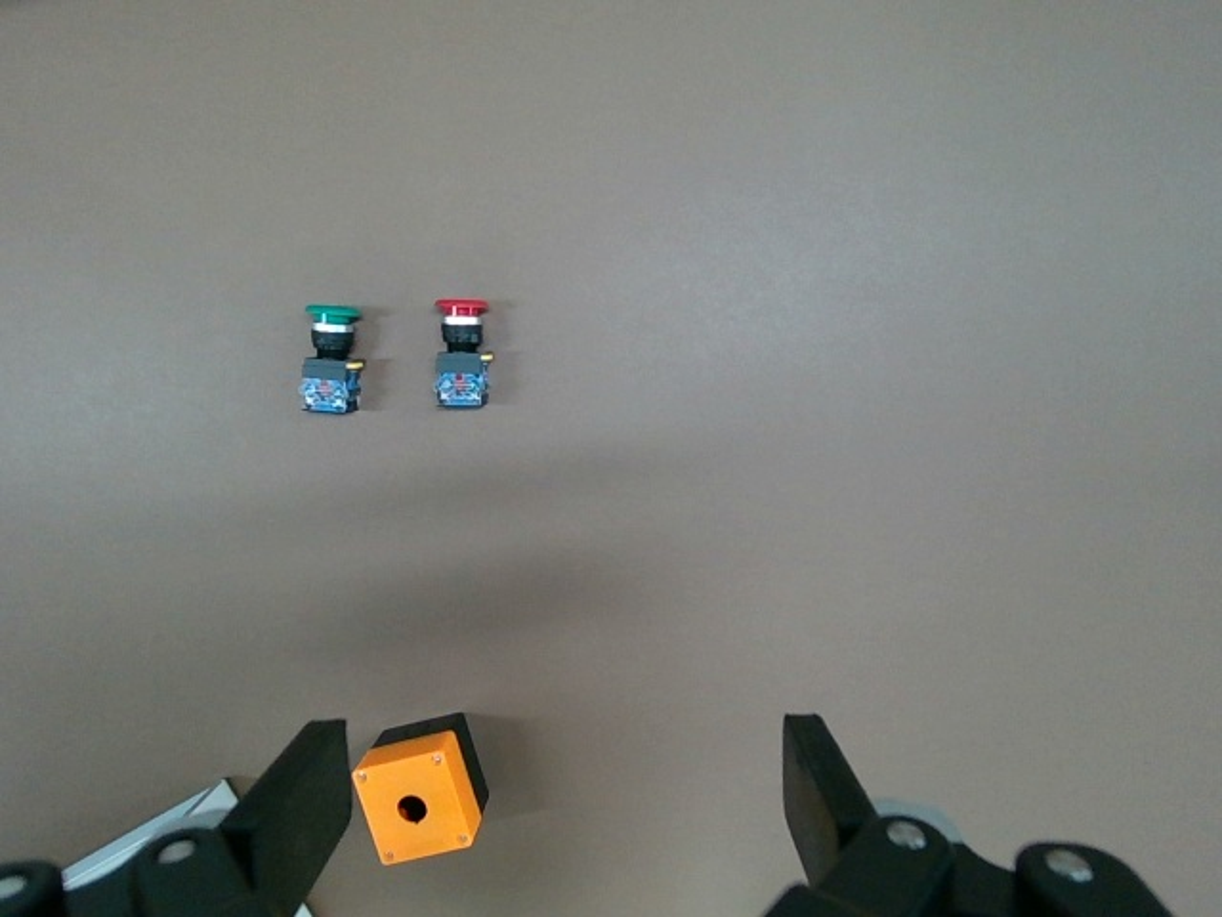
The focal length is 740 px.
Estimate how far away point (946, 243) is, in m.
0.530
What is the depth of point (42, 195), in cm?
55.7
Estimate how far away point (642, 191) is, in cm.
53.6
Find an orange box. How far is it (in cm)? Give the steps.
Position in the image: (415, 788)
Opposite edges: (402, 728), (440, 854)
Apparent size = sqrt((440 - 402)^2 + (854 - 728)^2) = 132 px
True size: about 9.8 cm
Distance from the camera = focal length * true size / apparent size = 740 * 9.8 / 132 = 54.9 cm
